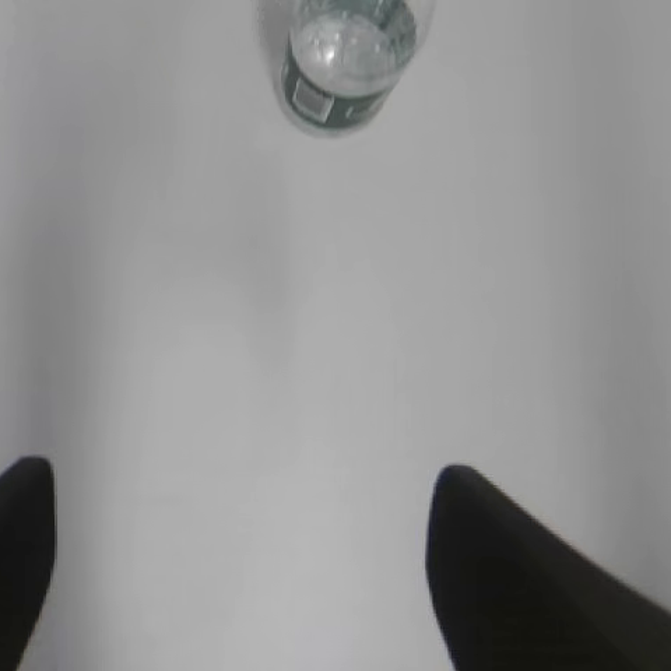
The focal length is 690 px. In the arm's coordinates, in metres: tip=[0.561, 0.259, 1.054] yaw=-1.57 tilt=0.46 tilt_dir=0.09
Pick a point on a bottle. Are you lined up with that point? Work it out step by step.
Bottle: at (350, 52)
Going straight down, the gripper lands at: (262, 409)
Offset right in the picture ≈ 0.041 m
Offset up in the picture ≈ 0.178 m
Picture right, in the arm's axes = (cos(yaw), sin(yaw)) = (cos(-1.57), sin(-1.57)) = (0.001, -1.000)
Picture up, in the arm's axes = (-sin(yaw), cos(yaw)) = (1.000, 0.001)
Move = offset right × picture right + offset up × picture up = 0.041 × (0.001, -1.000) + 0.178 × (1.000, 0.001) = (0.178, -0.041) m
Goal = tip + move = (0.561, 0.259) + (0.178, -0.041) = (0.739, 0.218) m
Length of the move = √(0.178² + (-0.041)²) = 0.183 m
Lined up (within 0.02 m)? 0.183 ≥ 0.02, so no
